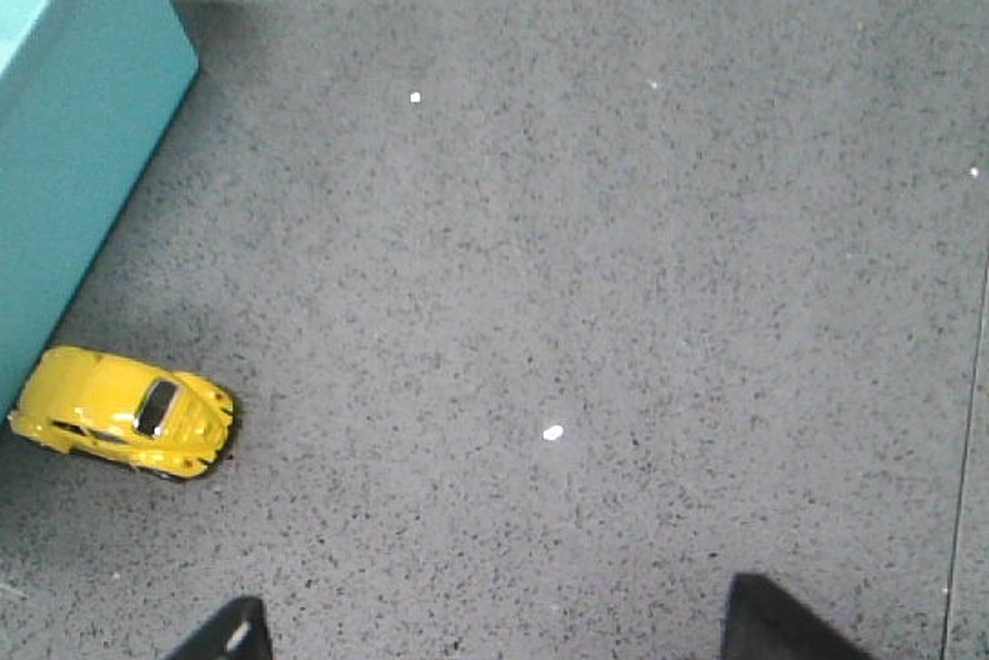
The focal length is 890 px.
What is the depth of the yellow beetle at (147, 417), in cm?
41.7
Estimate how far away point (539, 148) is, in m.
0.444
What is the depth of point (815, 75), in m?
0.427
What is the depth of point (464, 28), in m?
0.492
